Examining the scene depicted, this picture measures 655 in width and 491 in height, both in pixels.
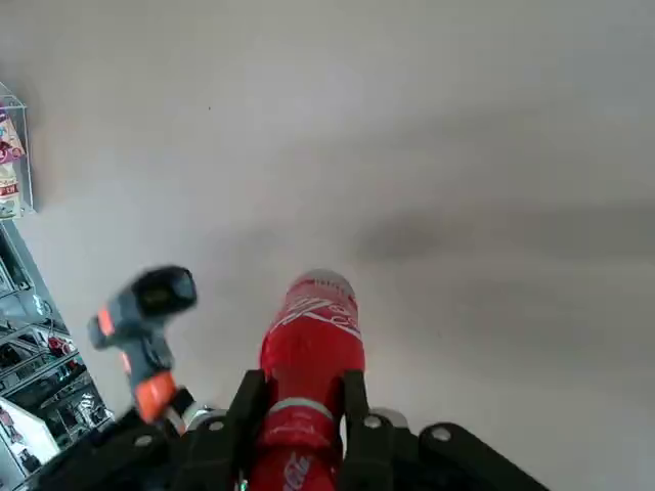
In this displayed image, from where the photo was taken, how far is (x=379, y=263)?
51.8 centimetres

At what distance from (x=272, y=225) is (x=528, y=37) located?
0.392 metres

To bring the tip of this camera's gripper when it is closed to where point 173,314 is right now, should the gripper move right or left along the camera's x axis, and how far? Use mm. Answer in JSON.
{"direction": "left", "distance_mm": 133}

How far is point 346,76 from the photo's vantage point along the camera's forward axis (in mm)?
448

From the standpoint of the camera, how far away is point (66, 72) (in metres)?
0.741

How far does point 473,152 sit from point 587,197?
0.371 ft

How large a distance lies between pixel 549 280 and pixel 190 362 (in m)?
0.764

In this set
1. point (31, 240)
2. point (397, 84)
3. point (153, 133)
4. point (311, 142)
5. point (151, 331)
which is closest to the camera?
point (151, 331)

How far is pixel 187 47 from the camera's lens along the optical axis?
22.00 inches

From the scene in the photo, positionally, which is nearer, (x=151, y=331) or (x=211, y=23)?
(x=151, y=331)

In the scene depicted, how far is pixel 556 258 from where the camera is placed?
40.0 centimetres

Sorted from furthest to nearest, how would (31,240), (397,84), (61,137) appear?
(31,240) → (61,137) → (397,84)

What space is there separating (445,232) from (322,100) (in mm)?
214

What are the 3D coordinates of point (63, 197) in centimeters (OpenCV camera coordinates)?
(-62.6, -11.7, 92.9)

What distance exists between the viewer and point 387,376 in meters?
0.585

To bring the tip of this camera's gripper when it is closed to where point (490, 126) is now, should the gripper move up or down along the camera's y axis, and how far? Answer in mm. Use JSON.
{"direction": "up", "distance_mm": 174}

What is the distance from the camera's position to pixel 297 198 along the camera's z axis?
1.812ft

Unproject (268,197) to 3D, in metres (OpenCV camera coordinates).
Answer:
(-0.088, -0.072, 0.580)

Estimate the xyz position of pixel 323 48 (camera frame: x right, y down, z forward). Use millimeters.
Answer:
(-6, -227, 450)

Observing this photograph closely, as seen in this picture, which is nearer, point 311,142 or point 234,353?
point 311,142

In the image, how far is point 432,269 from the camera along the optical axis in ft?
1.575

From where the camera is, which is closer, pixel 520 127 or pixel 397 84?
pixel 520 127

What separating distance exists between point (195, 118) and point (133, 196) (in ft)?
0.878

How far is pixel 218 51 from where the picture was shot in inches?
20.93

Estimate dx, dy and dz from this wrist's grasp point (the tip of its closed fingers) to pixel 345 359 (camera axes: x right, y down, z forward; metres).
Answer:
(0.015, -0.009, 0.005)

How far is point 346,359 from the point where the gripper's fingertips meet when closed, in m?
0.019

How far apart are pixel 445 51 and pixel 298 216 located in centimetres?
27.9
